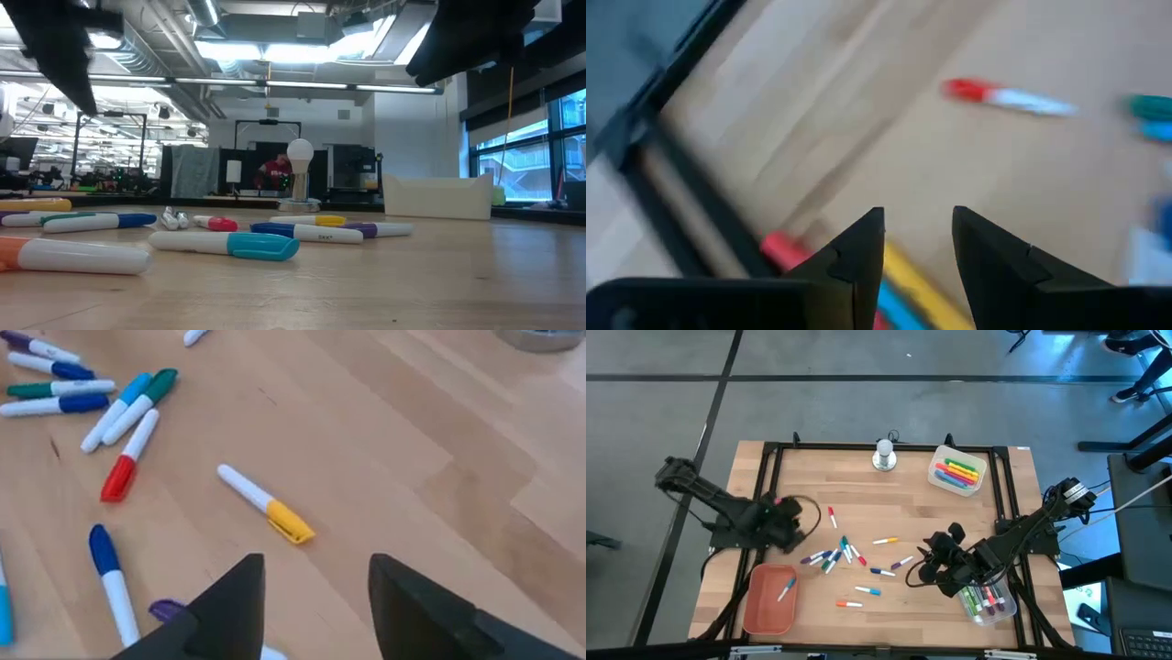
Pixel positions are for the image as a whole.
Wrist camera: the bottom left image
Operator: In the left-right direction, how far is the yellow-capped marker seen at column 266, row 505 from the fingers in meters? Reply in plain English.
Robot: Measured left/right from the fingertips, the yellow-capped marker seen at column 266, row 505 sits 0.026 m to the left.
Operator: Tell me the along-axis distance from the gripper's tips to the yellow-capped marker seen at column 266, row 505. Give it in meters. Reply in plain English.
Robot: The forward distance from the fingertips along the tool axis to the yellow-capped marker seen at column 266, row 505 is 0.174 m.
